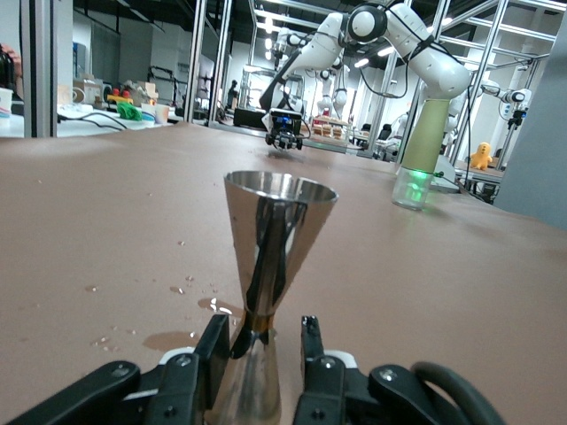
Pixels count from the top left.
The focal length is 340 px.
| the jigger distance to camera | 4.9 in. |
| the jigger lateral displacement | Right 0.3 in. |
